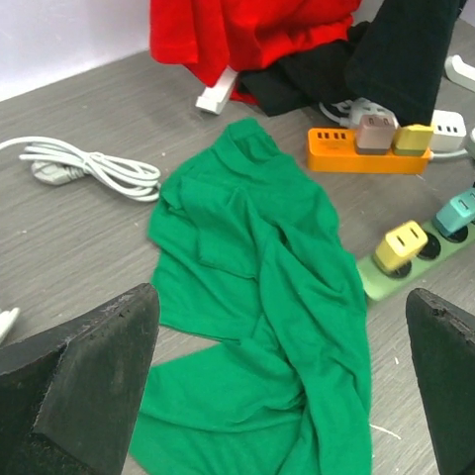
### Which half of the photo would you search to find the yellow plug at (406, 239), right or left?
Right.

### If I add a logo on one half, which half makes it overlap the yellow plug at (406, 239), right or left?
Right.

